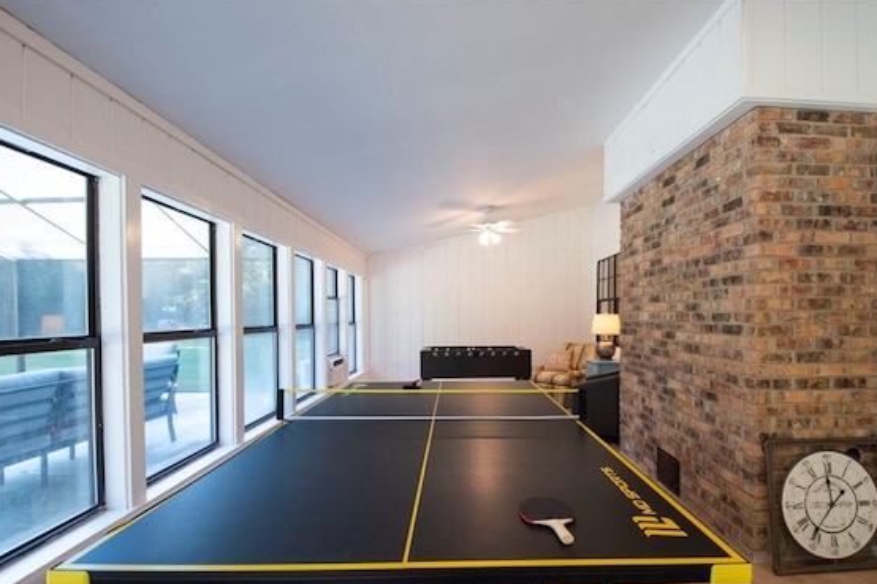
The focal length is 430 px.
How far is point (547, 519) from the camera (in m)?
1.207
